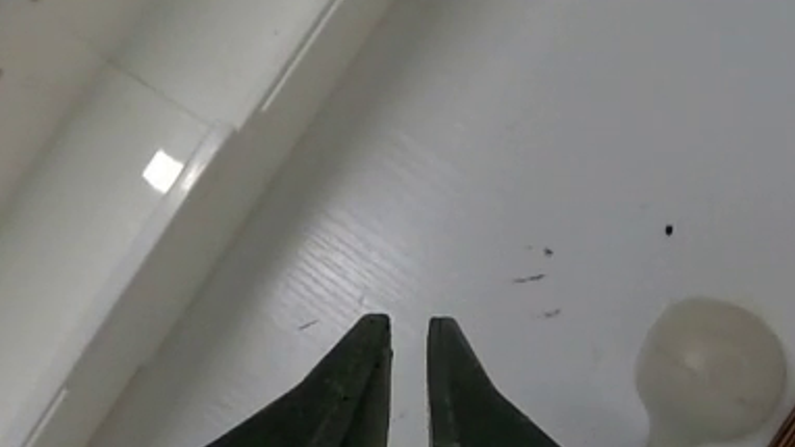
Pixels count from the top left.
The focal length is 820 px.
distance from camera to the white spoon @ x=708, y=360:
10 in.
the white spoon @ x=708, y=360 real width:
2 in.
